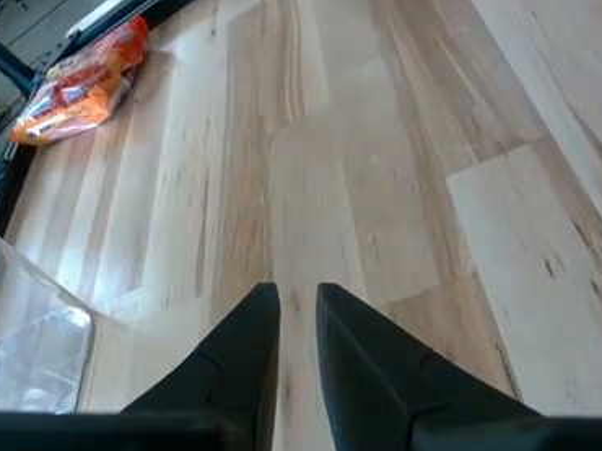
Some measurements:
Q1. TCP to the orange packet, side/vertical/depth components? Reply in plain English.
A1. The gripper-frame move from the fingertips to the orange packet is 16.5 centimeters left, 0.8 centimeters up and 38.5 centimeters forward.

